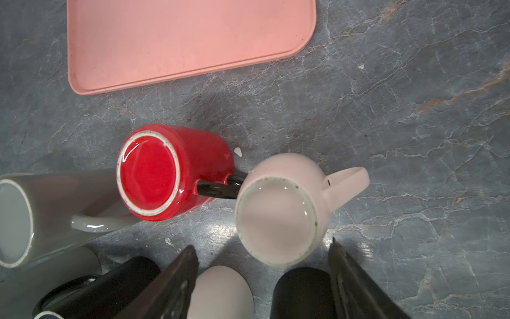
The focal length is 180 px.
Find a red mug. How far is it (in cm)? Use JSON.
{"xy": [174, 162], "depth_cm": 15.0}
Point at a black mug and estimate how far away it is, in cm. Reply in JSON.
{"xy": [98, 297], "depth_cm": 19.7}
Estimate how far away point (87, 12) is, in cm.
29.1
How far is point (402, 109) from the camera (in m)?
0.182
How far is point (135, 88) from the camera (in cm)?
27.0
